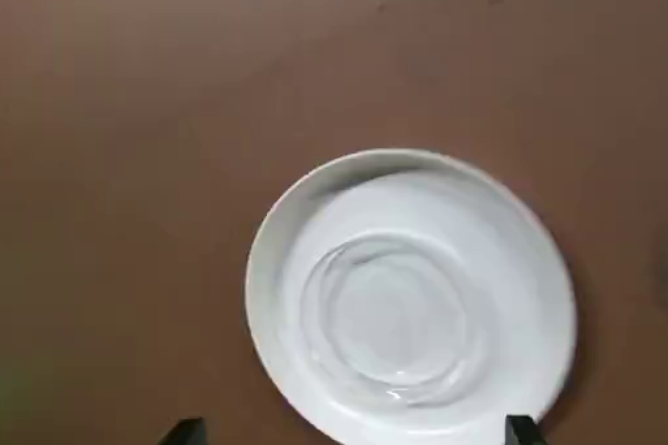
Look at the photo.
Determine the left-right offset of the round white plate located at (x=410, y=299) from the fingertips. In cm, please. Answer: Right 2.1 cm.
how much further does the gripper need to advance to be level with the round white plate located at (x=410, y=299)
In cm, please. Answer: 12.9 cm.
